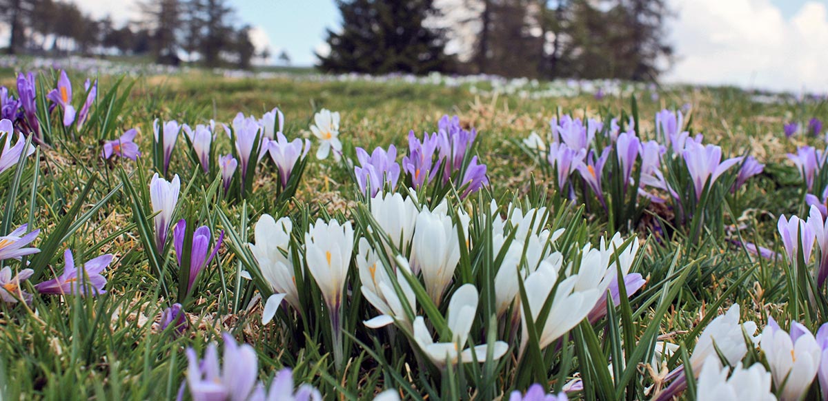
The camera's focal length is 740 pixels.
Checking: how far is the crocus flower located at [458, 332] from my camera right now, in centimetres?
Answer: Roughly 30.2 cm from the viewpoint.
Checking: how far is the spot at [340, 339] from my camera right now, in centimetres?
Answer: Roughly 34.1 cm from the viewpoint.
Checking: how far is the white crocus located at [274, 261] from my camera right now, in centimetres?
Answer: Roughly 35.2 cm from the viewpoint.
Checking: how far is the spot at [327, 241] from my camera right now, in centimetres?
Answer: Roughly 32.3 cm from the viewpoint.
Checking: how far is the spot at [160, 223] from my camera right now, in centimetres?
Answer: Roughly 40.3 cm from the viewpoint.
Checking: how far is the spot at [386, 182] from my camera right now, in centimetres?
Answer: Roughly 47.0 cm from the viewpoint.
